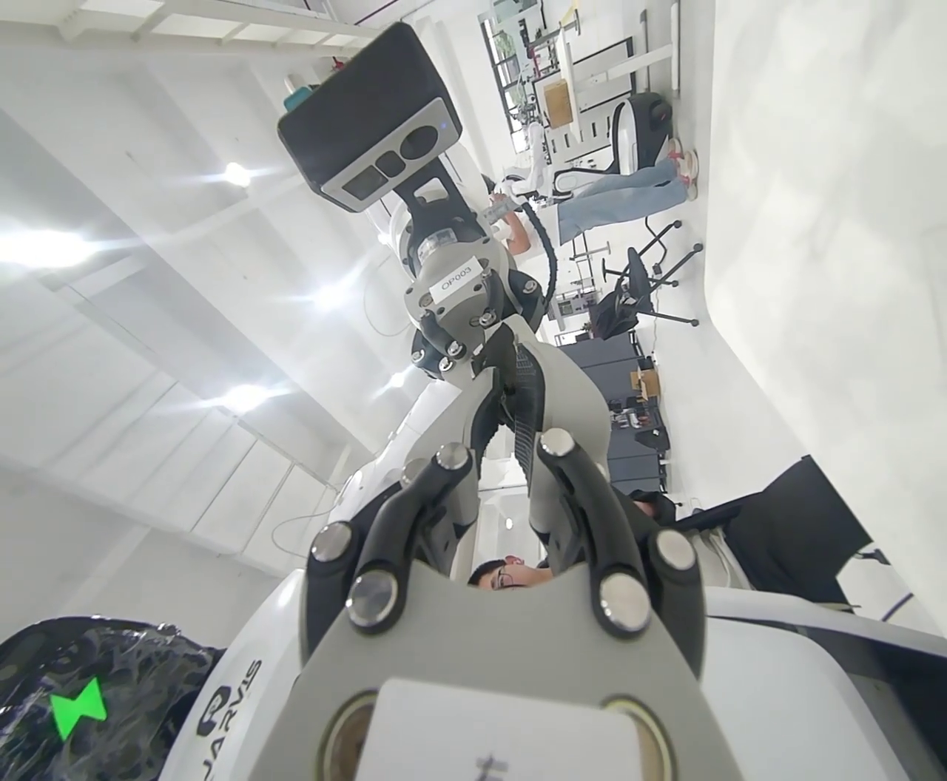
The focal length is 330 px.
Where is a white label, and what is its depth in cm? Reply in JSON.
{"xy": [429, 731], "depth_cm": 4.7}
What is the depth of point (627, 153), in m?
2.467
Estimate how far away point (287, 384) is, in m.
4.348
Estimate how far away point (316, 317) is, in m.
4.539
